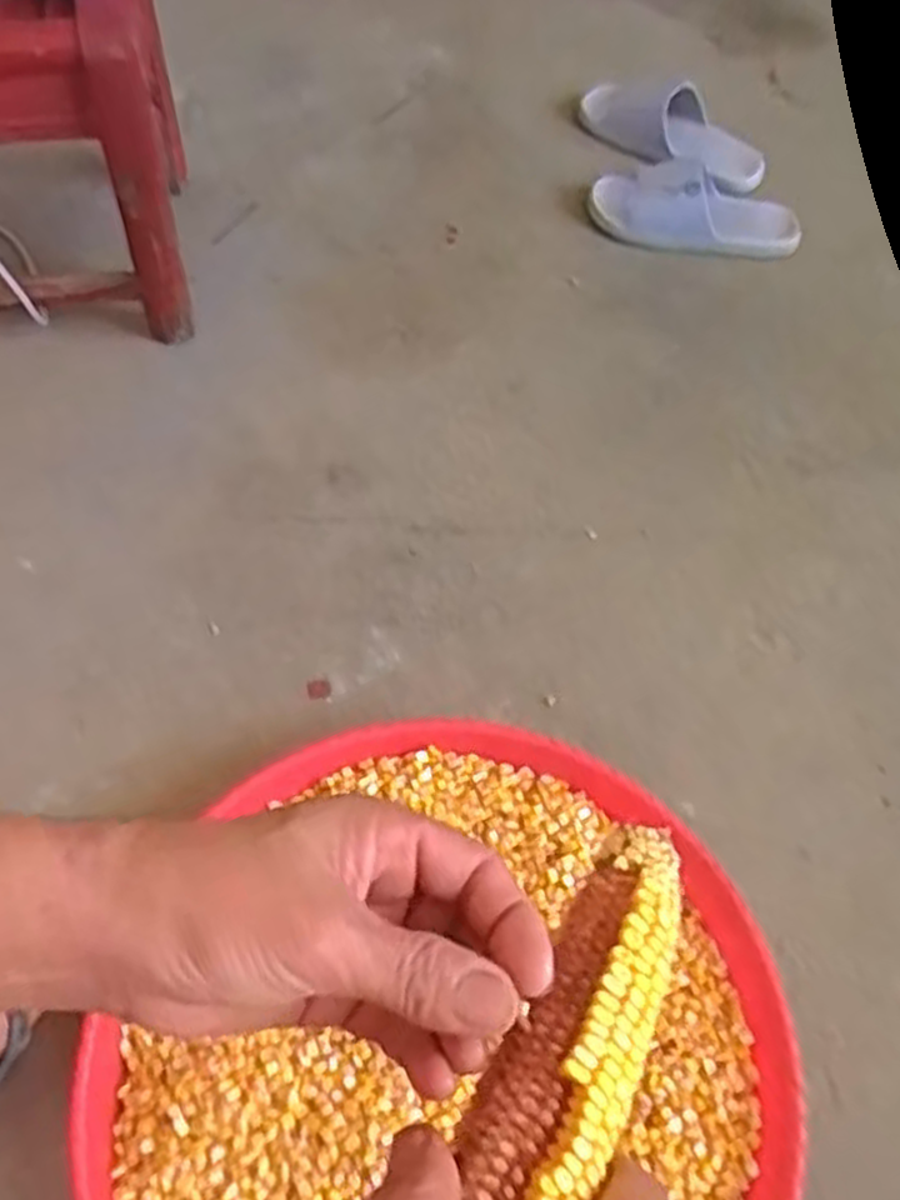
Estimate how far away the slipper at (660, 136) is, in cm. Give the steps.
Opposite edges: (580, 97), (765, 166)
Actual span across the line of sight ≈ 25.2 cm
Span in the image = √((765 - 580)² + (166 - 97)²) = 197 px
Focal length ≈ 940 px
Distance = focal length · actual span / span in the image = 940 · 25.2 / 197 = 120.2 cm
